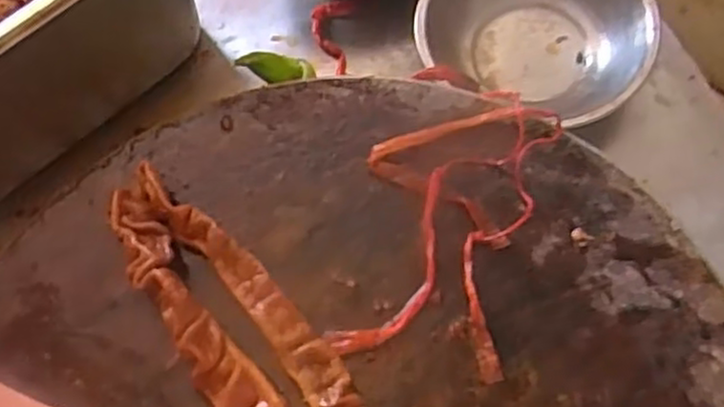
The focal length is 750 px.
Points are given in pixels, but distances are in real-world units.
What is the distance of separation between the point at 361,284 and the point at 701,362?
0.619ft

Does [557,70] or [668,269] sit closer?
[668,269]

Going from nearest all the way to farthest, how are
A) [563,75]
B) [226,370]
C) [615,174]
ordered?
[226,370], [615,174], [563,75]

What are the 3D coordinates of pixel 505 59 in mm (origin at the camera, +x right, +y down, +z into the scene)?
(111, -111, 579)

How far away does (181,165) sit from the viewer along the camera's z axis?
0.461 meters

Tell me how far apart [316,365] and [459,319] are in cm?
8.3

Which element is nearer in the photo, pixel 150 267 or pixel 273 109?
pixel 150 267

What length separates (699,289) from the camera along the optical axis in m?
0.418

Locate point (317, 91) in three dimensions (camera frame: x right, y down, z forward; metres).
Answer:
(-0.029, -0.073, 0.485)

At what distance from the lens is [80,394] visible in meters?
0.409

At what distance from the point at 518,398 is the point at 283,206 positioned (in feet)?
0.571

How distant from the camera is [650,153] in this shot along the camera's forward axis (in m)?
0.549

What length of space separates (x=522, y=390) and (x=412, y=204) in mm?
121

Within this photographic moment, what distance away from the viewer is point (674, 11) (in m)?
0.825

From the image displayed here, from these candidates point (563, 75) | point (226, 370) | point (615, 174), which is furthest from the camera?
point (563, 75)

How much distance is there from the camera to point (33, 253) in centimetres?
45.2

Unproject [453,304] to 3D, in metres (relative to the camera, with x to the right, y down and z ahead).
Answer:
(0.051, 0.056, 0.419)

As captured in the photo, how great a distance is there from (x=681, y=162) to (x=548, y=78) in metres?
0.114

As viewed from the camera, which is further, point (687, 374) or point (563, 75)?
point (563, 75)

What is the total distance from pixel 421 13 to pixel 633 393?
30.2 cm

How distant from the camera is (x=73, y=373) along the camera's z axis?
1.356ft

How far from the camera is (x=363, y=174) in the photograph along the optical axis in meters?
0.455

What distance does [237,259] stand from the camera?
42.4cm
